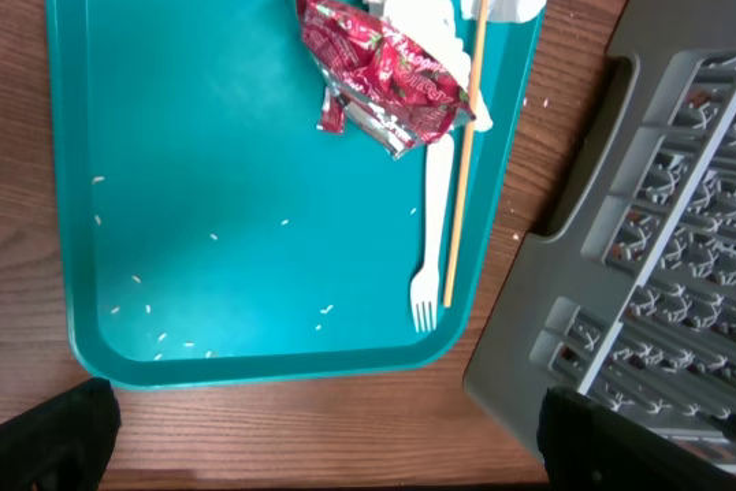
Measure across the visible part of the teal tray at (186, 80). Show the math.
Physical size ≈ 30.1 cm
Edges: (58, 193), (498, 193)
Size in pixels = 498 - 58 = 440 px
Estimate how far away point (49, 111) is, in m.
0.250
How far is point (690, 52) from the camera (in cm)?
29.7
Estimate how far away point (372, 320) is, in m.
0.364
